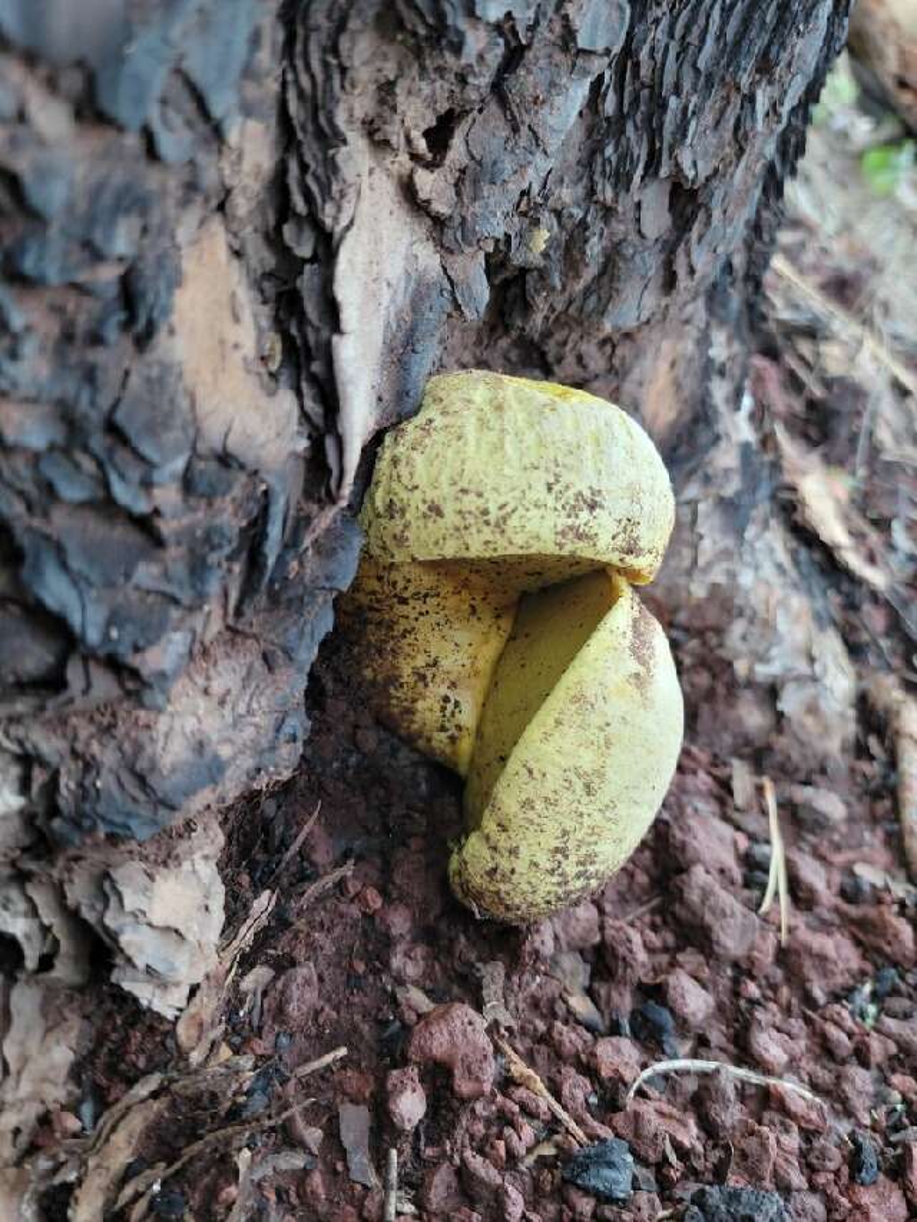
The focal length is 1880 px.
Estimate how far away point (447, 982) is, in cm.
42.3
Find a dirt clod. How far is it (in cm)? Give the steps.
Position in the image: (456, 1047)
Edge pixels: (430, 1012), (487, 1092)
Apparent size = sqrt((487 - 430)**2 + (1092 - 1012)**2) = 98 px
Actual size ~ 2.1 cm
Distance from the camera = focal length * actual size / apparent size = 1880 * 2.1 / 98 = 40.3 cm
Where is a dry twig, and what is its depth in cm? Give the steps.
Position in the image: (714, 1069)
Edge pixels: (645, 1069), (820, 1099)
Apparent size = sqrt((820 - 645)**2 + (1099 - 1069)**2) = 178 px
Actual size ~ 4.1 cm
Distance from the camera = focal length * actual size / apparent size = 1880 * 4.1 / 178 = 43.3 cm
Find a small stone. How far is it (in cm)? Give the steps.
Position in the image: (735, 1205)
Edge pixels: (689, 1205), (783, 1206)
Apparent size = sqrt((783 - 689)**2 + (1206 - 1205)**2) = 94 px
Actual size ~ 2.0 cm
Distance from the camera = focal length * actual size / apparent size = 1880 * 2.0 / 94 = 40.0 cm
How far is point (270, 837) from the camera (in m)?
0.42
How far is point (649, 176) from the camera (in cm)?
44.3
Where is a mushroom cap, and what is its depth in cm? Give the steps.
Position in the image: (568, 751)
Edge pixels: (513, 920), (622, 582)
Apparent size = sqrt((622 - 513)**2 + (920 - 582)**2) = 355 px
Actual size ~ 7.7 cm
Distance from the camera = focal length * actual size / apparent size = 1880 * 7.7 / 355 = 40.8 cm
